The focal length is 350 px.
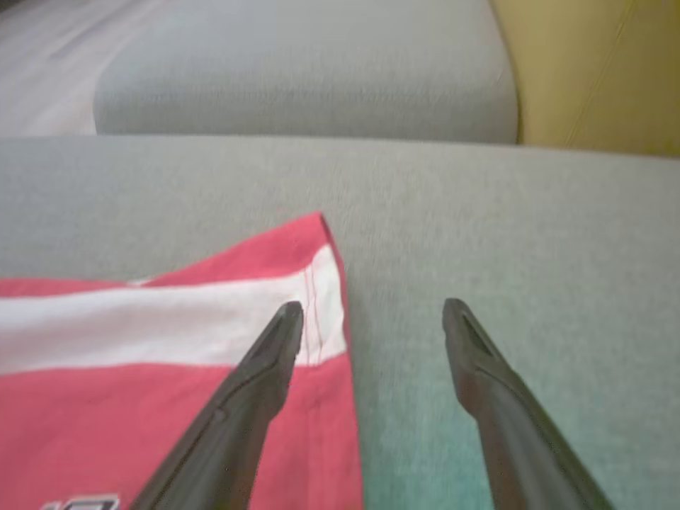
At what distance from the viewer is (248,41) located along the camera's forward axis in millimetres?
459

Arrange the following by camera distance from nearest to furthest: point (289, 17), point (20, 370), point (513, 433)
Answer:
1. point (513, 433)
2. point (20, 370)
3. point (289, 17)

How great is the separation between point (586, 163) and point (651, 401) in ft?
0.58

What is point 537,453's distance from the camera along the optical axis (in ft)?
0.19

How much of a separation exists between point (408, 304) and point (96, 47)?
74.13 inches

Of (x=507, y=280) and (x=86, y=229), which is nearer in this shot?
(x=507, y=280)

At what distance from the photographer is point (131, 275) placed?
0.19 m

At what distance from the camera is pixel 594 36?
1.008 ft

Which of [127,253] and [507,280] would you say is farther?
[127,253]

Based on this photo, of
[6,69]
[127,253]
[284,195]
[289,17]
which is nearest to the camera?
[127,253]

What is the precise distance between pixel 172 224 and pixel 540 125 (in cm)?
40.8

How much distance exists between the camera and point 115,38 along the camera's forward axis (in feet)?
5.09

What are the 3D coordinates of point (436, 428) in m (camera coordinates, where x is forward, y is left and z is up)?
(0.128, -0.037, -0.067)

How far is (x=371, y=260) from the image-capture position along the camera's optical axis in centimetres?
18.6

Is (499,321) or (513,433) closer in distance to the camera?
(513,433)

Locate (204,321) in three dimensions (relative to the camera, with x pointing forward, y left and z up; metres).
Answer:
(0.137, 0.052, -0.026)

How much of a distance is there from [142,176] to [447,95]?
323 mm

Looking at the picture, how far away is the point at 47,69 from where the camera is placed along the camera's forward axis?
4.640 ft

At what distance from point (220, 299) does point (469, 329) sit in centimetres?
9.6

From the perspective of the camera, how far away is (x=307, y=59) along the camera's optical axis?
0.43 meters

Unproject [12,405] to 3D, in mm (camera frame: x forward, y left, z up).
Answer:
(126, 119, -54)

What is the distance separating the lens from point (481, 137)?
415mm

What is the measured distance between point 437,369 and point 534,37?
46.2cm
